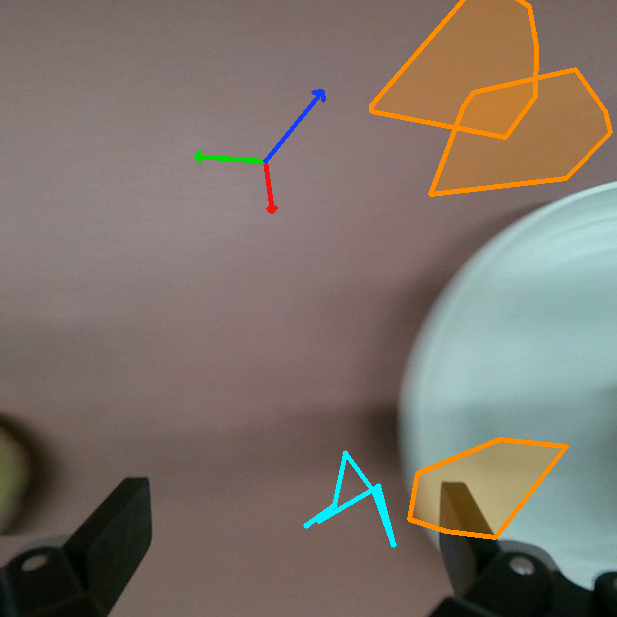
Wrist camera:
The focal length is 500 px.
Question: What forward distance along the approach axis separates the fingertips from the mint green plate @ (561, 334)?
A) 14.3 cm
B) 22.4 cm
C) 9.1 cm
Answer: C)

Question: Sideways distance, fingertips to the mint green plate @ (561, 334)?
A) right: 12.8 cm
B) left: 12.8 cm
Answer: A)

